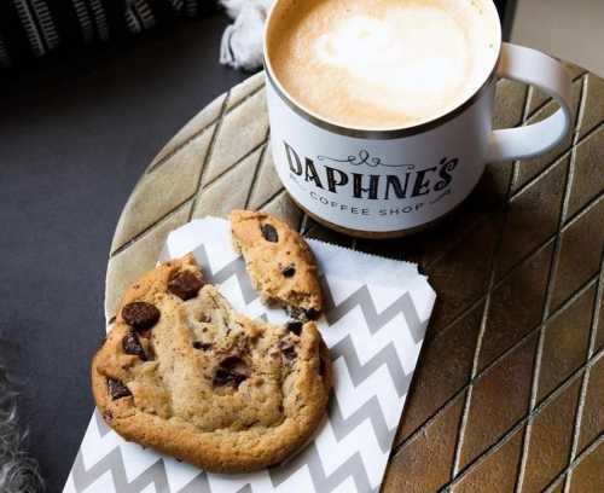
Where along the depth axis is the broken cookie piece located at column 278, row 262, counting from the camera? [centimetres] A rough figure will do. 49
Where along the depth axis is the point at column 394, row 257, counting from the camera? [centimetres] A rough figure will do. 51
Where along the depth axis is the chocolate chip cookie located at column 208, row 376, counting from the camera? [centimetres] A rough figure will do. 47
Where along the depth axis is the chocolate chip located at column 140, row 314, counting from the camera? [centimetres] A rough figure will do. 48
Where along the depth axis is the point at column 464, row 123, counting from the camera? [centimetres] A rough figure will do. 46
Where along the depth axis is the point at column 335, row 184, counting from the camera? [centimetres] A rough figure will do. 47
